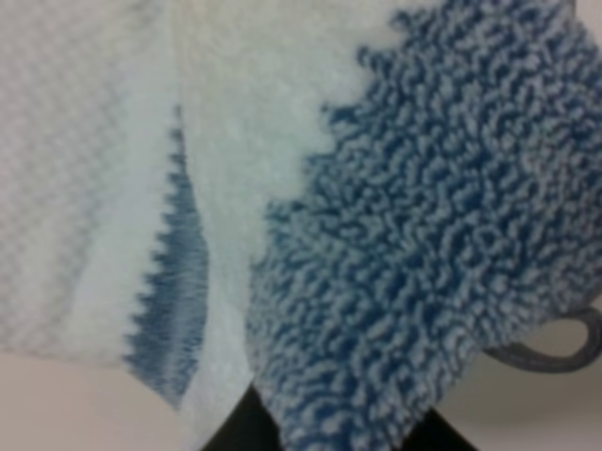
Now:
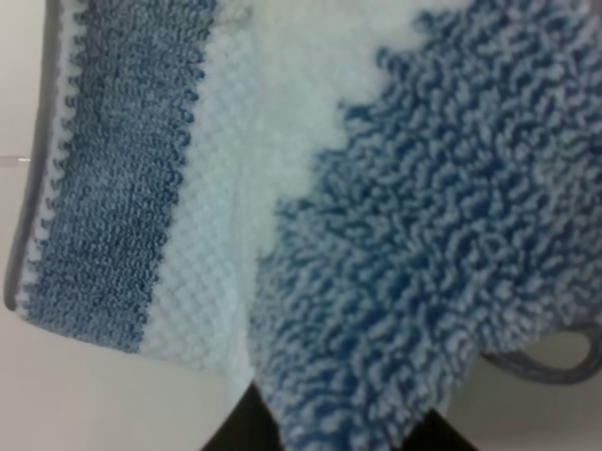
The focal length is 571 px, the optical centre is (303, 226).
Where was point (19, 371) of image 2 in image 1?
out of view
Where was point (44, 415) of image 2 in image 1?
out of view
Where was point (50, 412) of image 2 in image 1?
out of view
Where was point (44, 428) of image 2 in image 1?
out of view
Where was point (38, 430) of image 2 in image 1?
out of view
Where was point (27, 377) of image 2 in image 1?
out of view
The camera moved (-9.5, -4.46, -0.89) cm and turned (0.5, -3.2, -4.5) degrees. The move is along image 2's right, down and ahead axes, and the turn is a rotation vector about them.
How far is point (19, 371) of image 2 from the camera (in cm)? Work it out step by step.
Same point in image 1: out of view, so can't triangulate
Estimated depth ~ 27.2 cm
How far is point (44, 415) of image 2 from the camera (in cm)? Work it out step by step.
Same point in image 1: out of view, so can't triangulate
Estimated depth ~ 27.6 cm
